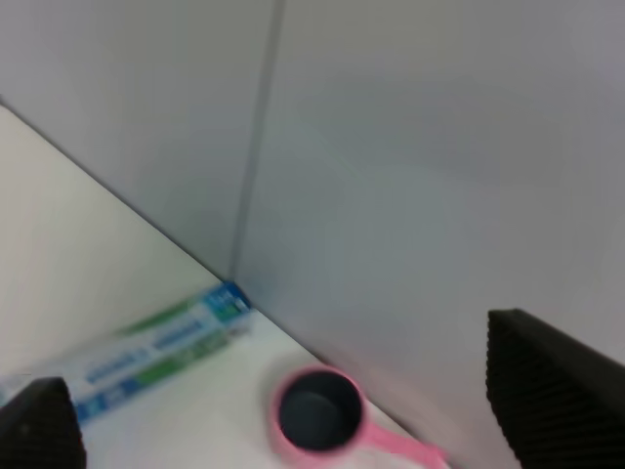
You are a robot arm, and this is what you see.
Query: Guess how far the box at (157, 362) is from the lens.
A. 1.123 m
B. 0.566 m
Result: B.
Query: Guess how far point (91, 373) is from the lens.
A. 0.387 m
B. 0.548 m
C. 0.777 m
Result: B.
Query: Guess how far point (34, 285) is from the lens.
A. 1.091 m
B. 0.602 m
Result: B.
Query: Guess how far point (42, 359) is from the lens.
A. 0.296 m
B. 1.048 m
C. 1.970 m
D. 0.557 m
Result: D.
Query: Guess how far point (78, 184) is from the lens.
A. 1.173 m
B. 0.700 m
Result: B.
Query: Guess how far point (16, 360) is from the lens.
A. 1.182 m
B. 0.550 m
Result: B.
